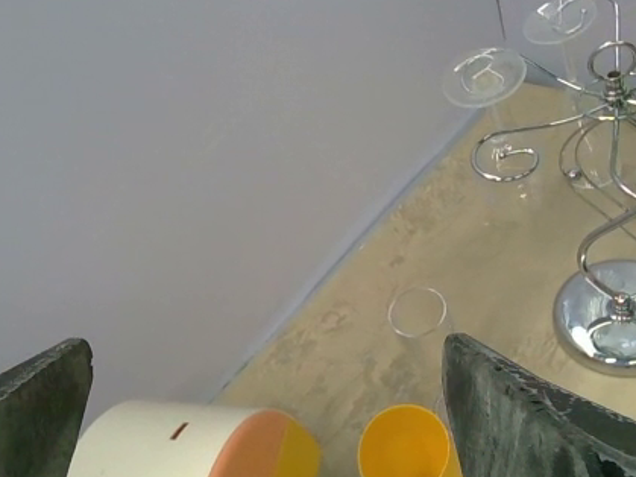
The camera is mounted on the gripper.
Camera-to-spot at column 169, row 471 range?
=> 47.9 cm
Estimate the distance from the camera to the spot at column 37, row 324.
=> 64.5 cm
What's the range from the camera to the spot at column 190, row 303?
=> 77.3 cm
